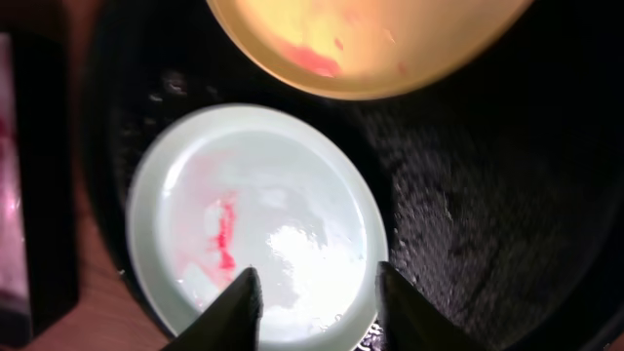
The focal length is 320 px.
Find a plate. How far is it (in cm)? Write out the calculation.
Pixel: (252, 196)
Endpoints: (128, 205), (386, 249)
Span in pixels = √((386 - 128)² + (249 - 205)²) = 262 px
Real span ≈ 18.8 cm
Depth = focal length · real span / span in pixels = 320 · 18.8 / 262 = 23.0 cm
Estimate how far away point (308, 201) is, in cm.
20.7
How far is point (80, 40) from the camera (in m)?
0.25
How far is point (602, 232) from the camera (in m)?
0.17
